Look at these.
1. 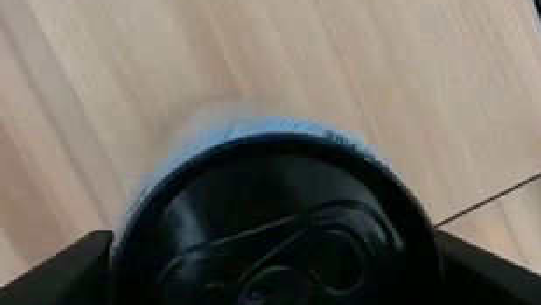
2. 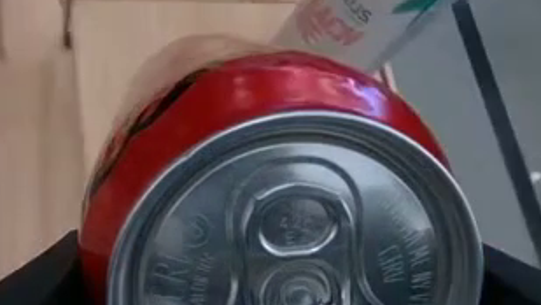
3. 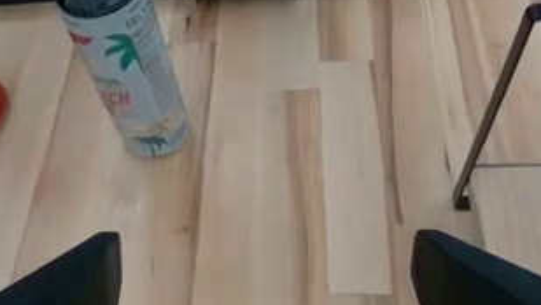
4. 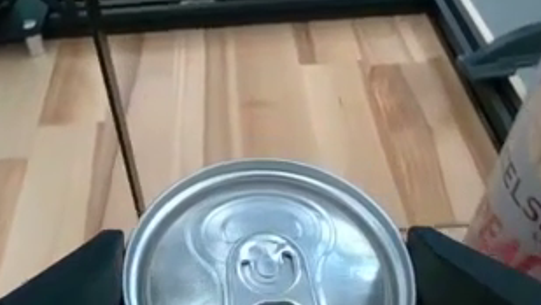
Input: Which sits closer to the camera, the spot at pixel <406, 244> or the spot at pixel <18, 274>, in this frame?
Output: The spot at pixel <406, 244>.
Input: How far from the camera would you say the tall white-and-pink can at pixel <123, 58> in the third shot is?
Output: 35.9cm.
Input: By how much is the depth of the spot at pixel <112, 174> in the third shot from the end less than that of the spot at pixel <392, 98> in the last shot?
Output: 31.4cm.
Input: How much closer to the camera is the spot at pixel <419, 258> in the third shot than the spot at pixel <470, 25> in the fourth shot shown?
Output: 32.0cm.
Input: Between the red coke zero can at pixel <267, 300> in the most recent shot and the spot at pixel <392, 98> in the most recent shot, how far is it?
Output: 31.7cm.
